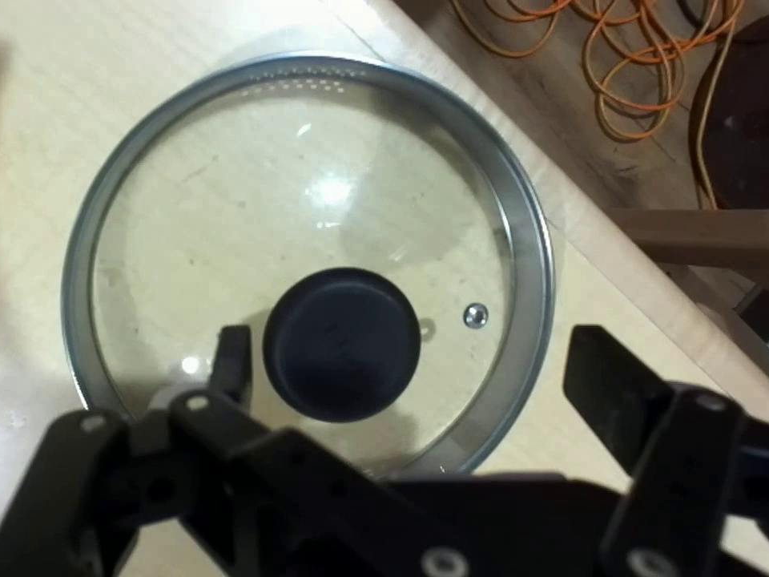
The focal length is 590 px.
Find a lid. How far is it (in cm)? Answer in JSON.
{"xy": [315, 171], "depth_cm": 27.4}
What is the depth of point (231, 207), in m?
0.27
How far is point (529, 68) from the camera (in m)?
1.13
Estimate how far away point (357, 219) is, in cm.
28.0
